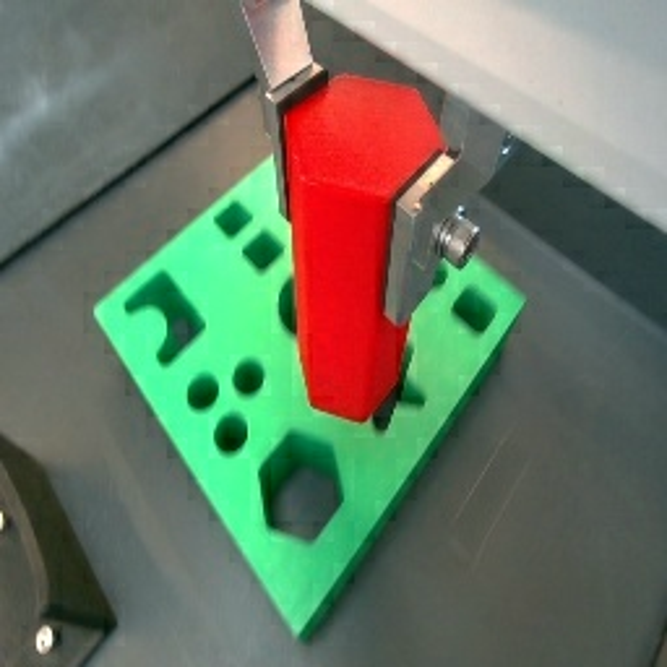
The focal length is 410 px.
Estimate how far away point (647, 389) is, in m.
0.32
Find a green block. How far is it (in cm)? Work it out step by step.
Position in the image: (204, 326)
Opposite edges: (133, 276), (418, 468)
Size in pixels = sqrt((418 - 133)^2 + (468 - 276)^2) = 344 px
Actual size ≈ 24.0 cm
Depth = focal length * actual size / size in pixels = 410 * 24.0 / 344 = 28.6 cm
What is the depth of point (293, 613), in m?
0.22
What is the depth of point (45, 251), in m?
0.40
